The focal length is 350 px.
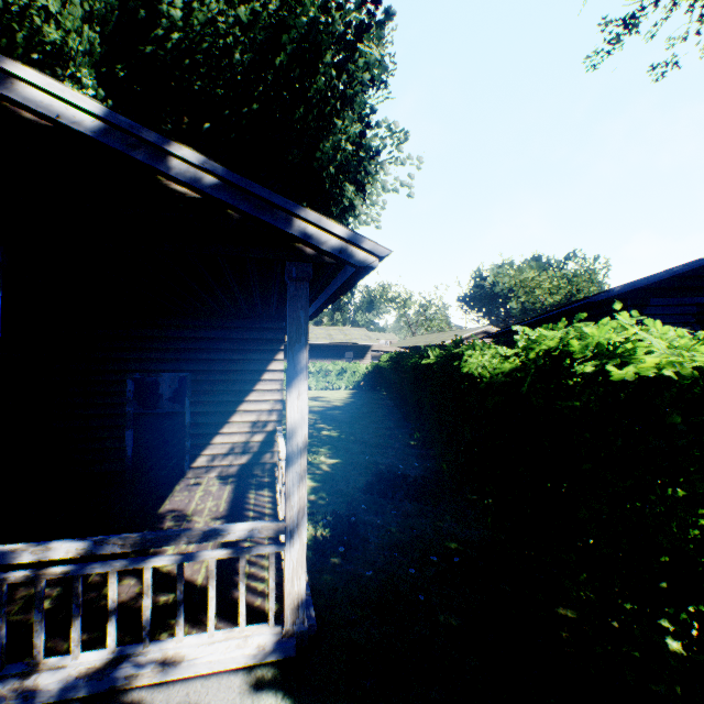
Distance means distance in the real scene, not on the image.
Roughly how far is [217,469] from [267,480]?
1.22 metres

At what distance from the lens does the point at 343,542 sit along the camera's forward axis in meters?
5.09

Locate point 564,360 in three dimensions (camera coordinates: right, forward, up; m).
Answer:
(2.03, 3.36, -0.08)

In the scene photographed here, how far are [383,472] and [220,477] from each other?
3.62 metres

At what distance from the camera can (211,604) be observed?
10.2 feet

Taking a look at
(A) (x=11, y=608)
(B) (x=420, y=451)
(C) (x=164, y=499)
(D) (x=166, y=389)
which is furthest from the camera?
(D) (x=166, y=389)

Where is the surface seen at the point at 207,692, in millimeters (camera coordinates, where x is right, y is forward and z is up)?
(-1174, 2857, -2764)

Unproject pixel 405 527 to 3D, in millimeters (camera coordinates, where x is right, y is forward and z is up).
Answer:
(861, 5684, -2833)

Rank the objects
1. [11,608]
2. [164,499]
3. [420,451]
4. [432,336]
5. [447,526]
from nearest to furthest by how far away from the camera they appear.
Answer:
[11,608] < [447,526] < [164,499] < [420,451] < [432,336]

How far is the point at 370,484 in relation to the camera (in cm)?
756

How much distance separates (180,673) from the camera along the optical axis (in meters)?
2.89

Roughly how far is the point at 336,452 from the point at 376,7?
12271mm

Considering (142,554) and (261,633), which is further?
(142,554)

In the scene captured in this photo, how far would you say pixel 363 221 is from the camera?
23328 mm

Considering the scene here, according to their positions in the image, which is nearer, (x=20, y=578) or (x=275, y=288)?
(x=20, y=578)

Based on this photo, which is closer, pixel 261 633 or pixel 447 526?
pixel 261 633

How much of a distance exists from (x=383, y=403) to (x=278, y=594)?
58.7ft

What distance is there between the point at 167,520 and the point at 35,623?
2864 millimetres

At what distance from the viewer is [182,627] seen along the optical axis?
3.06 meters

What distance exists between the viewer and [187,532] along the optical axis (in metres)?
3.06

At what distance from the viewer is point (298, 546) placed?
128 inches

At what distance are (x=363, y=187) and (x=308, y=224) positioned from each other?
72.3 ft

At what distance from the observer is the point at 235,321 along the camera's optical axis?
7906 mm
